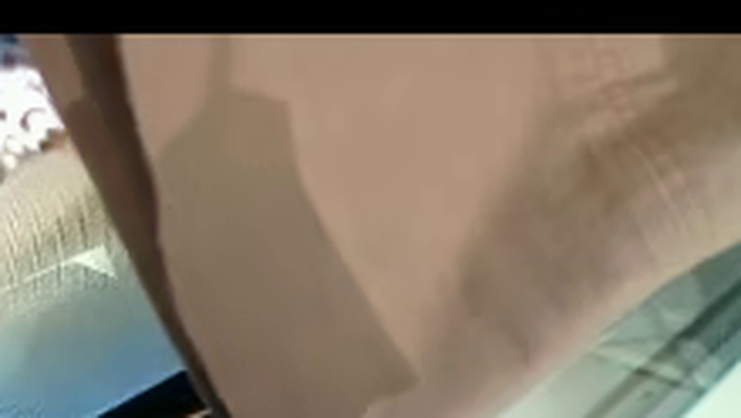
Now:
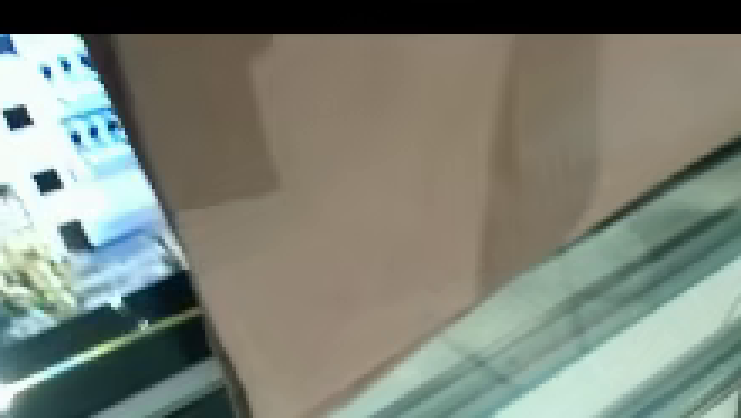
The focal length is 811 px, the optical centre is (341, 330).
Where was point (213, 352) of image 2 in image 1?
moved
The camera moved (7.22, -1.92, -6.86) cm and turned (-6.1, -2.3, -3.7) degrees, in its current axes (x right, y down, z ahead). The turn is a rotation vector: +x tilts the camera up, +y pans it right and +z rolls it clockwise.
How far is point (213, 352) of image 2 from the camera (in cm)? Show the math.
In image 1: it moved, so can't triangulate
Estimated depth ≈ 24.4 cm
